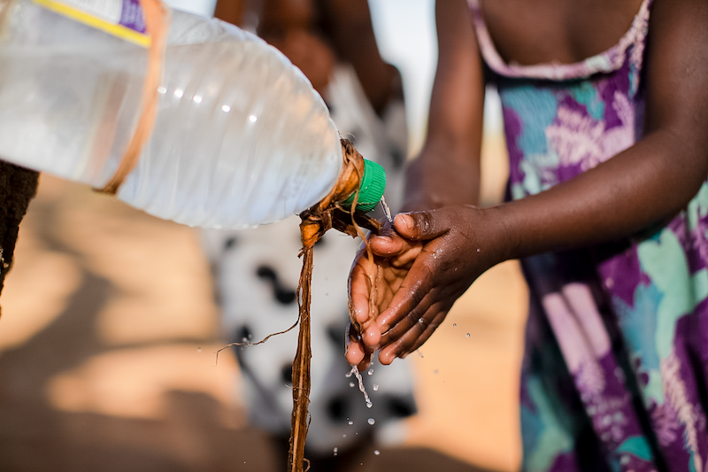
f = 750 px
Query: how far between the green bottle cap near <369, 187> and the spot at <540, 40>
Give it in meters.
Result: The distance is about 0.282 meters.
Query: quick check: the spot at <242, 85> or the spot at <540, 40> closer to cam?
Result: I'd say the spot at <242, 85>.
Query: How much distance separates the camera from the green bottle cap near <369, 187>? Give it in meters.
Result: It's roughly 0.452 meters from the lens.
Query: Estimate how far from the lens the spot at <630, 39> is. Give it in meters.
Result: It's roughly 0.579 meters from the lens.
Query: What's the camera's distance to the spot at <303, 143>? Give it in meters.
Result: Around 0.453 meters.
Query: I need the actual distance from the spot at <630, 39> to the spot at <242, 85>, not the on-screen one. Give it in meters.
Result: My estimate is 0.316 meters.
